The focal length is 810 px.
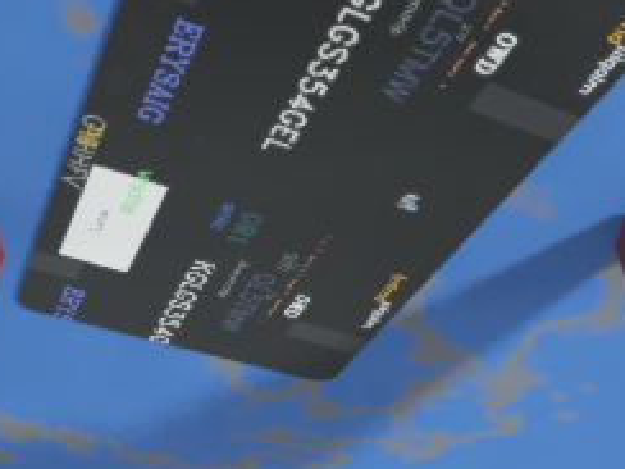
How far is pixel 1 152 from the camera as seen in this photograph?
0.102 meters

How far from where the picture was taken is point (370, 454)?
16.7 cm

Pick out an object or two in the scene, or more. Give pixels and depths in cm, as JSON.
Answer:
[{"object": "card", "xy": [313, 101], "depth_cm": 9.4}]

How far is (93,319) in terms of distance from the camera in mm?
129

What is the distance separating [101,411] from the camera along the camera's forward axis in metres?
0.155

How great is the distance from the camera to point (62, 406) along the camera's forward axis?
6.04 inches

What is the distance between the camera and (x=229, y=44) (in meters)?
0.087

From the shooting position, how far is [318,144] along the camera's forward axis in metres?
0.099
